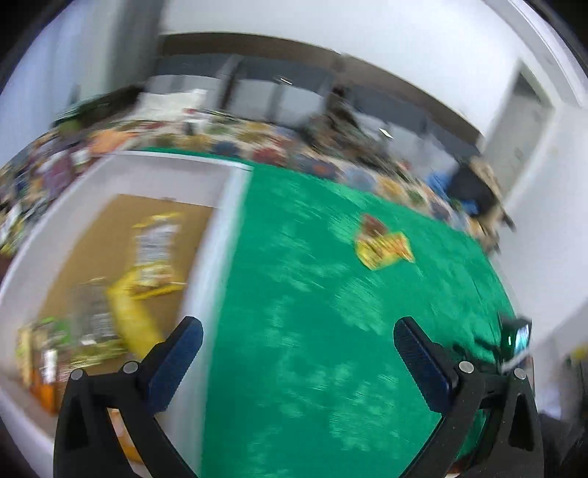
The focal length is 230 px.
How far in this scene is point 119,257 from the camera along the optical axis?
0.308 metres

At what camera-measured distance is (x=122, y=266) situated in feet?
0.984

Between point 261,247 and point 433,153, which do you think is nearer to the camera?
point 261,247

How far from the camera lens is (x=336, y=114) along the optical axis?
3.897 ft

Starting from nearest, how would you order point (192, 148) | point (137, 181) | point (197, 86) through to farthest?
point (137, 181), point (192, 148), point (197, 86)

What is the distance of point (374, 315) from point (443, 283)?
26.5 centimetres

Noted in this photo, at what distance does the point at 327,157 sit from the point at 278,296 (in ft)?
2.804

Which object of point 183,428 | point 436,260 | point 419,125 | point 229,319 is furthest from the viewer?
point 419,125

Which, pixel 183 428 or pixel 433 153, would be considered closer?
pixel 183 428

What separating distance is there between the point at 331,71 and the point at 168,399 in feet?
5.188

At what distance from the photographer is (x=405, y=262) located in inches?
19.38

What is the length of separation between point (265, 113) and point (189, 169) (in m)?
0.975

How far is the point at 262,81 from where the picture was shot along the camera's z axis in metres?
1.032

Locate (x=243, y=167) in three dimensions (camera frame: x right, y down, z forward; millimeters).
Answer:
(-99, -155, 391)

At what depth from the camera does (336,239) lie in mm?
479

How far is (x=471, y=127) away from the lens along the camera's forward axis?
3.918 feet

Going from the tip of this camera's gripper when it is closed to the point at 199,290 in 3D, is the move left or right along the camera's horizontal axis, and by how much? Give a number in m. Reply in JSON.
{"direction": "left", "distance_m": 0.099}

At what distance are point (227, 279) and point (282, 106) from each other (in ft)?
3.778

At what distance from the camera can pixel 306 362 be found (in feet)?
0.931

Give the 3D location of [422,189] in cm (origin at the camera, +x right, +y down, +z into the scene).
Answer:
(73.7, -35.6, 114.2)

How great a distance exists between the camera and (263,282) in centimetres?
35.7

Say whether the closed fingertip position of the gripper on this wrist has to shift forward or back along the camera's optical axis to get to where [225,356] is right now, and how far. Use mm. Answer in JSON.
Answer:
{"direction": "forward", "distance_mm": 130}

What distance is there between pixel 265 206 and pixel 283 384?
36.3 cm

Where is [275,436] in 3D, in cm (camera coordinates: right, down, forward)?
(-2.6, 22.2, 20.3)

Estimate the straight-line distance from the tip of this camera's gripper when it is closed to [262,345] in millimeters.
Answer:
187

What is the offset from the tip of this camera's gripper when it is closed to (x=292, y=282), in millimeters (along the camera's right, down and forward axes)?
(-6, 18, 242)

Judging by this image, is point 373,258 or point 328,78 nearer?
point 373,258
